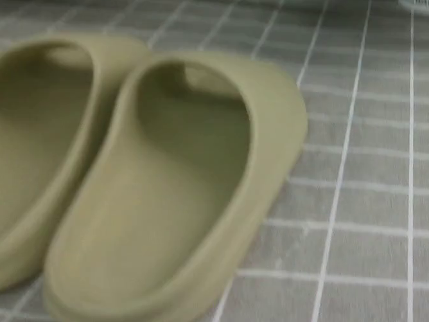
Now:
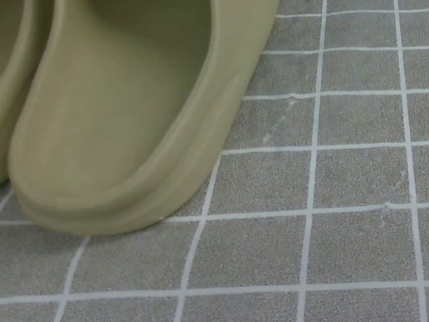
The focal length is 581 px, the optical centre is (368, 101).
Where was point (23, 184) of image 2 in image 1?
[55, 287]
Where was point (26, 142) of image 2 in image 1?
[65, 242]
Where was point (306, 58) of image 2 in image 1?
[324, 189]
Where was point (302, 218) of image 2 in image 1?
out of view
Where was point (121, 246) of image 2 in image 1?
out of view
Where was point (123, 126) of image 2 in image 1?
[152, 237]
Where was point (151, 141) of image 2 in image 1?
[175, 255]
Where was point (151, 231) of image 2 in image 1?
out of view
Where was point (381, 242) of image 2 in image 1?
out of view
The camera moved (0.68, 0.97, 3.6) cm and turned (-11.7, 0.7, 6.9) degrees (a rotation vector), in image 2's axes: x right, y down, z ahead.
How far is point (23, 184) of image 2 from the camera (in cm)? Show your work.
Match in image 1: (55, 287)
Lens distortion: small
Without the rotation = (55, 287) rotated by (11.7, -0.7, -6.9) degrees = (78, 198)
Shift in x = 78 − 23 = 55 px
Pixels from centre = 78 − 368 = -290 px
Depth = (focal length × move right − pixels from centre × move ahead) / shift = (581 × 0.68 − (-290) × 3.6) / 55 = (395.08 − (-1044)) / 55 = 1439.08 / 55 = 26.2 cm
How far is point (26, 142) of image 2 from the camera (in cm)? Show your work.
Match in image 1: (65, 242)
Lens distortion: small
Without the rotation = (65, 242) rotated by (11.7, -0.7, -6.9) degrees = (78, 156)
Shift in x = 78 − 26 = 52 px
Pixels from centre = 78 − 368 = -290 px
Depth = (focal length × move right − pixels from centre × move ahead) / shift = (581 × 0.68 − (-290) × 3.6) / 52 = (395.08 − (-1044)) / 52 = 1439.08 / 52 = 27.7 cm
